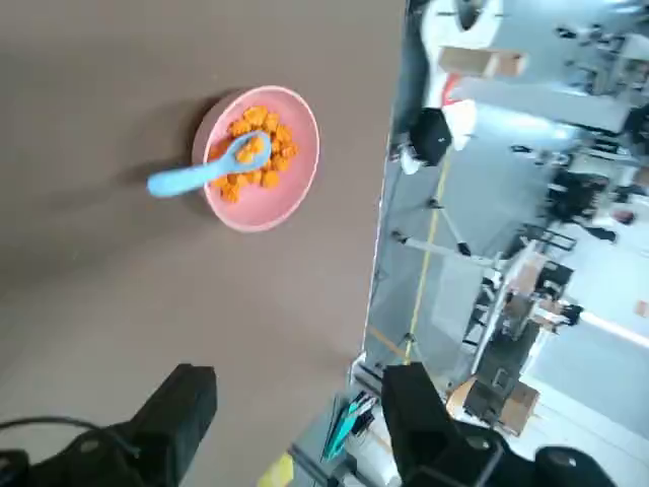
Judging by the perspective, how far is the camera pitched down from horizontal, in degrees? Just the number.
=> 33
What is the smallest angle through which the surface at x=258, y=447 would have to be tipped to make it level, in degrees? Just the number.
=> 0
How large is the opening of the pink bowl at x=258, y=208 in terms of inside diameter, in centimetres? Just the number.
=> 12.8
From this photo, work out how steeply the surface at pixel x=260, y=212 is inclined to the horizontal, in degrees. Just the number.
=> 69
